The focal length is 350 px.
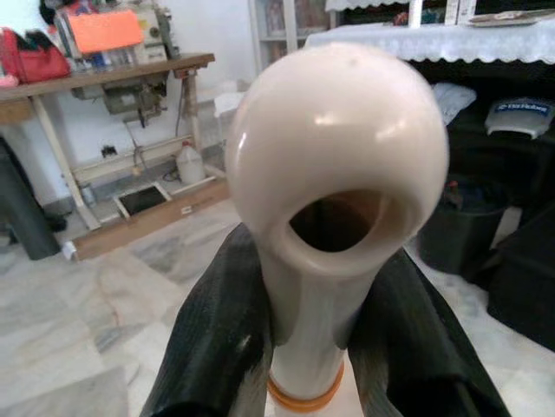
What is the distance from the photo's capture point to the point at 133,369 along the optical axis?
97.6cm

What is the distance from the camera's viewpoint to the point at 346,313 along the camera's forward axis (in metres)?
0.067

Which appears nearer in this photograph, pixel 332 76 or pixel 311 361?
pixel 332 76

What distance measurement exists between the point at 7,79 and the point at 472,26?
158.0 centimetres

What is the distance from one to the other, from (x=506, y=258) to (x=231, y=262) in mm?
1034

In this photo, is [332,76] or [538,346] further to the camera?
[538,346]

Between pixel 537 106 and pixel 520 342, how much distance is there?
705 millimetres

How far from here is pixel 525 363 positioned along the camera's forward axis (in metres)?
0.880

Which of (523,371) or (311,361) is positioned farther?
(523,371)

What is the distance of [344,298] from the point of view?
0.063 meters

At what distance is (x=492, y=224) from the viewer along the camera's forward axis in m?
1.056

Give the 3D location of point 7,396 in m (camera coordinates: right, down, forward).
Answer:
(-0.732, 0.506, 0.939)

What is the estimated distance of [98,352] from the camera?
1.031 m

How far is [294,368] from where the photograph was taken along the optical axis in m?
0.086

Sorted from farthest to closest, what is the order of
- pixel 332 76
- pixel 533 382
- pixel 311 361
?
pixel 533 382, pixel 311 361, pixel 332 76

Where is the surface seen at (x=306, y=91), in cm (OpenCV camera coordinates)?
(0.4, -1.8, 5.5)

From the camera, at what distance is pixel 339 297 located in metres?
0.062

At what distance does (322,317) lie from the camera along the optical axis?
0.218 feet

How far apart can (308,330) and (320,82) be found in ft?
0.154

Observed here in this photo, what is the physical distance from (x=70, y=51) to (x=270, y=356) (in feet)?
5.666

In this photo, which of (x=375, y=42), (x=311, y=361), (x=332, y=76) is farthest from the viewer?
(x=375, y=42)

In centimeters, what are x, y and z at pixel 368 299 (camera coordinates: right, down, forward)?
(1.7, 1.8, 6.9)

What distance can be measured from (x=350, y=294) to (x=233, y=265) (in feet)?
0.076
